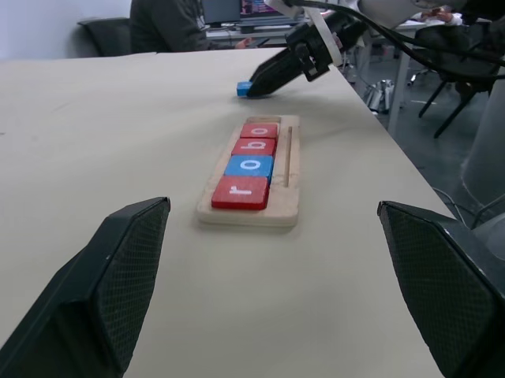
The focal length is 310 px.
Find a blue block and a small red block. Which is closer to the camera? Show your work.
Blue block: pixel (251, 165), depth ~ 21.3 cm
Small red block: pixel (237, 193), depth ~ 18.4 cm
Compare the depths: 18.4 < 21.3
Closer: small red block
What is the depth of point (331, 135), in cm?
27.9
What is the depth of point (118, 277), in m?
0.065
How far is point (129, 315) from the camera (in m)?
0.070
